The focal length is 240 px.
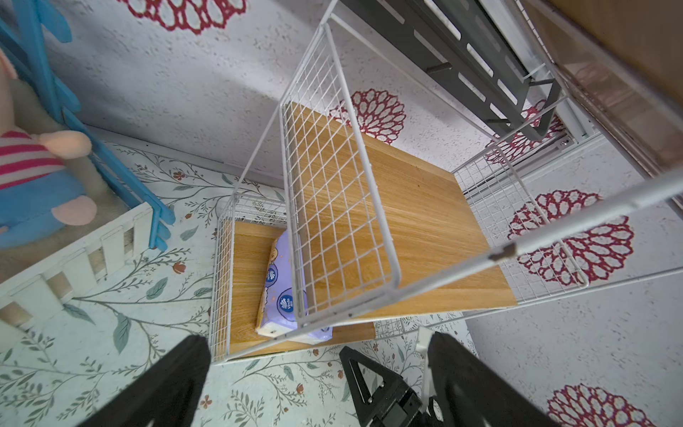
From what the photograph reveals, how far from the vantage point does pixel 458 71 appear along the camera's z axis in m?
0.268

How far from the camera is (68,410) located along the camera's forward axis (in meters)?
0.224

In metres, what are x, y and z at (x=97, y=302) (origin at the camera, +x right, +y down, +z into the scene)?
(-0.257, 0.097, 0.270)

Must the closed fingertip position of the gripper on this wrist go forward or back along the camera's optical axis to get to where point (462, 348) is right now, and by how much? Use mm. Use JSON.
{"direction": "back", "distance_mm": 17}

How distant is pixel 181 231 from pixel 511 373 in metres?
0.811

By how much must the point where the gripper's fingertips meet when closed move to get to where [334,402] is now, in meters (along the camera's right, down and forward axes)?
(0.014, 0.223, 0.268)

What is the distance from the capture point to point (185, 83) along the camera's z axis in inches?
13.93

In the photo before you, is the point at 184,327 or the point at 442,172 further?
the point at 442,172

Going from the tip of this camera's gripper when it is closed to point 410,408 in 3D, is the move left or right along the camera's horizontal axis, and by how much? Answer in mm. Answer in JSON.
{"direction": "right", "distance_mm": 97}

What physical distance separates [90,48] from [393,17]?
37.0cm

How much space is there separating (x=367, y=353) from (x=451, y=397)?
40.5 cm

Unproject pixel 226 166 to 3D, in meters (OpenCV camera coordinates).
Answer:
(-0.194, -0.083, 0.471)

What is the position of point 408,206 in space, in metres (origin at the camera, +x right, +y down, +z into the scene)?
(0.089, -0.005, 0.254)

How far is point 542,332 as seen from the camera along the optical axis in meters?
0.569

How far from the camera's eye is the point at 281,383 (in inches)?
13.21

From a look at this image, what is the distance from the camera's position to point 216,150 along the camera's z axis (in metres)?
0.459

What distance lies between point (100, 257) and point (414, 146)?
552mm

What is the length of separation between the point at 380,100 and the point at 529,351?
2.186 ft

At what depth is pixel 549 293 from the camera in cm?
57.2

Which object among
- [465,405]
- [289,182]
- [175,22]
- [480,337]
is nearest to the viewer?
[465,405]

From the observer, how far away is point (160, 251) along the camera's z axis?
330mm

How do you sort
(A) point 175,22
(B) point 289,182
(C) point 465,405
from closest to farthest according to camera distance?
(C) point 465,405
(B) point 289,182
(A) point 175,22

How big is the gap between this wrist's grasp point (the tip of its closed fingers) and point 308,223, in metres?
0.083

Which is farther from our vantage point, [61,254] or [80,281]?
[80,281]

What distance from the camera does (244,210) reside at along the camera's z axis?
0.431 m

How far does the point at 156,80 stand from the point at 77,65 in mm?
89

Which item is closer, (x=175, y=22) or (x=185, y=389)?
(x=185, y=389)
